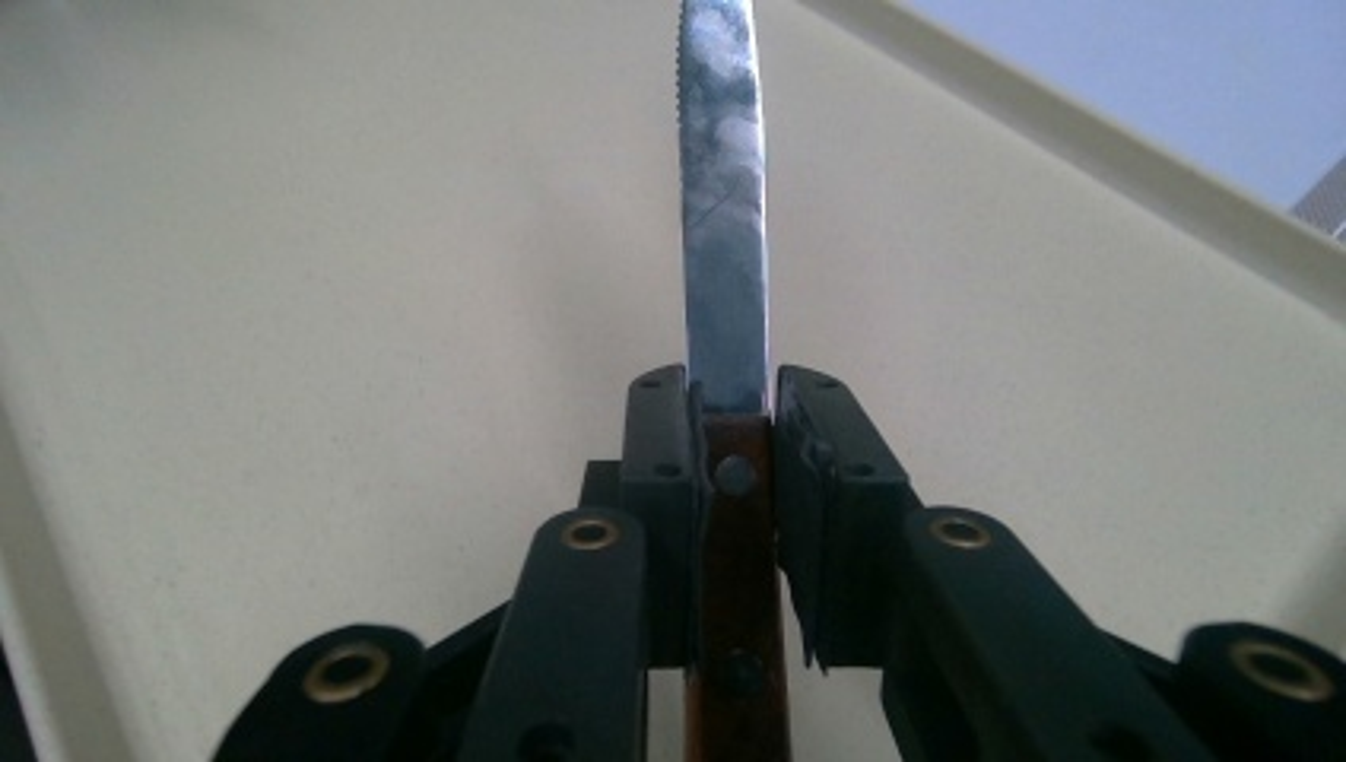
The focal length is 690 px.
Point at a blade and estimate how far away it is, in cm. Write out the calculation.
Location: (722, 207)
Edges: (684, 207), (763, 205)
Span in the image = √((763 − 684)² + (207 − 205)²) = 79 px
Physical span ≈ 1.1 cm
Distance = focal length × physical span ÷ span in the image = 690 × 1.1 ÷ 79 = 9.6 cm
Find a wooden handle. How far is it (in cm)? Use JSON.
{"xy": [731, 608], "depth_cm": 8.2}
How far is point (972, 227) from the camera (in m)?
0.183
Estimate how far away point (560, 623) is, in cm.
5.7
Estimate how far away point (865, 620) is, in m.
0.076
